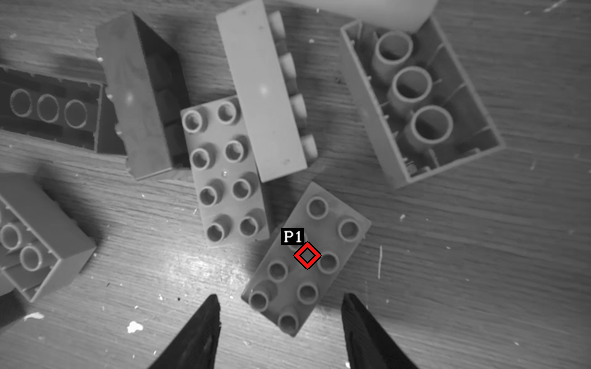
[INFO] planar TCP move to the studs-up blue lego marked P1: 1 centimeter right, 2 centimeters up
